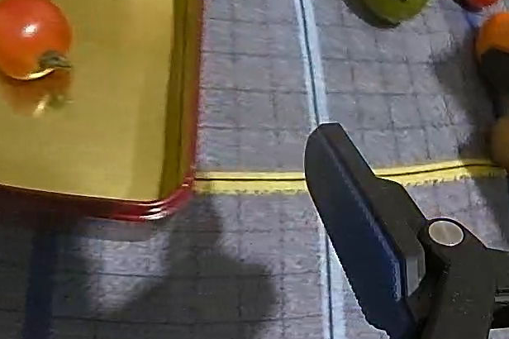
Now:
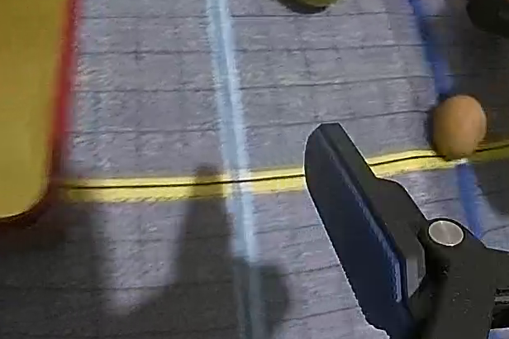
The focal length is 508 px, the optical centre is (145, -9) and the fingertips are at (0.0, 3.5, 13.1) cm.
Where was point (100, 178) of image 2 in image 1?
[202, 170]
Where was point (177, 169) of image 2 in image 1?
[272, 164]
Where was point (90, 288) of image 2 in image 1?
[189, 277]
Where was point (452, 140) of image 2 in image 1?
[507, 151]
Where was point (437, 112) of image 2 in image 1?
[494, 126]
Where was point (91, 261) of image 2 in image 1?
[191, 250]
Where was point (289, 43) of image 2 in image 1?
[368, 54]
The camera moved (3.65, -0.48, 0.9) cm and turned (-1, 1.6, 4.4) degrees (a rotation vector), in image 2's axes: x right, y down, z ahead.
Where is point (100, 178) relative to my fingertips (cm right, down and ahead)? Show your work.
Match in image 1: (202, 170)
Lens distortion: small
With the camera's turn undone = (202, 170) rotated by (1, -1.6, -4.4) degrees = (200, 155)
Shift in x = 200 - 100 = 100 px
Pixels from centre = 200 - 145 = 55 px
Depth = (focal length × move right - pixels from centre × move ahead) / shift = (508 × 3.65 - 55 × 0.9) / 100 = (1854.2 - 49.5) / 100 = 1804.7 / 100 = 18.0 cm
Right of the camera ≈ -1.7 cm
Down from the camera ≈ 7.0 cm
From the fingertips = (right, down, depth) - fingertips = (-1.7, 7.0, 18.0) - (0.0, 3.5, 13.1) = (-1.7, 3.5, 4.9) cm
Between the fingers? no
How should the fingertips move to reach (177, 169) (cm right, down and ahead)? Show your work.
Match in image 1: (272, 164)
Lens distortion: too large to triangulate
Depth by eye ≈ 17.6 cm
Right of the camera ≈ 1.2 cm
Down from the camera ≈ 6.4 cm
From the fingertips = (right, down, depth) - fingertips = (1.2, 6.4, 17.6) - (0.0, 3.5, 13.1) = (1.2, 2.9, 4.5) cm
Between the fingers? no
